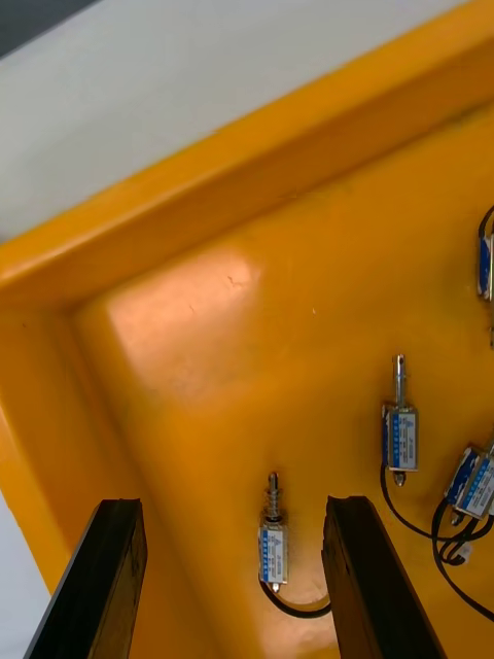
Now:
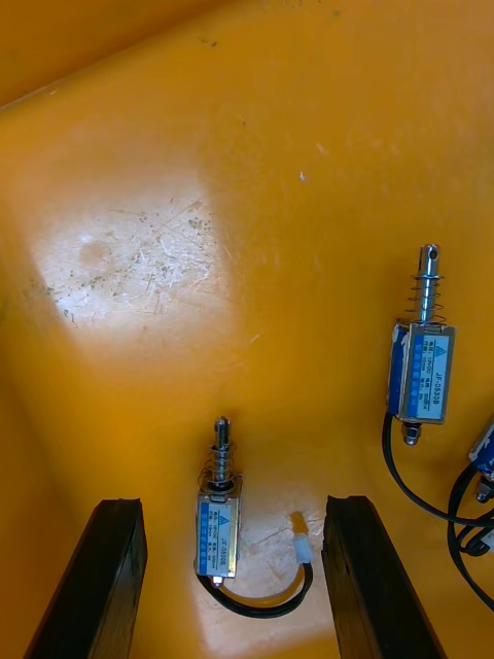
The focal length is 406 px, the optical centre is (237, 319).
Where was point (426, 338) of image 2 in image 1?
[400, 415]
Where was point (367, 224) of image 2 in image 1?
[358, 342]
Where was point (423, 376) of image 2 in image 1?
[401, 440]
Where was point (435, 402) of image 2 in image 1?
[410, 457]
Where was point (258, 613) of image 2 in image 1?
[303, 615]
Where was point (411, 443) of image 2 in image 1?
[400, 484]
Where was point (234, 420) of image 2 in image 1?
[280, 474]
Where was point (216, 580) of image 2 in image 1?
[274, 586]
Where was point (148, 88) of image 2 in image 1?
[214, 266]
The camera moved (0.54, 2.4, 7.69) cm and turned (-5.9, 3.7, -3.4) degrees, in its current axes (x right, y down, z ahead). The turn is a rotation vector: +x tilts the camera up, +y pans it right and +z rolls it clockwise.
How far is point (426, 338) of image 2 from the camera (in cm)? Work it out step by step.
Match in image 1: (400, 415)
Lens distortion: small
Without the rotation = (400, 415) rotated by (5.9, -3.7, 3.4) degrees = (363, 378)
Parallax in x = 363 - 426 = -63 px
Pixels from centre = 363 - 237 = 126 px
Depth = (focal length * move right - pixels from centre * move ahead) / parallax = (406 * 0.54 - 126 * 7.69) / (-63) = (219.24 - 968.94) / (-63) = -749.7 / (-63) = 11.9 cm
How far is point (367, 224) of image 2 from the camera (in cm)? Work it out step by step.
Match in image 1: (358, 342)
Lens distortion: small
Without the rotation = (358, 342) rotated by (5.9, -3.7, 3.4) degrees = (329, 306)
Parallax in y = 306 - 224 = 82 px
Pixels from centre = 306 - 319 = -13 px
Depth = (focal length * move down - pixels from centre * move ahead) / parallax = (406 * 2.4 - (-13) * 7.69) / 82 = (974.4 - (-99.97)) / 82 = 1074.37 / 82 = 13.1 cm
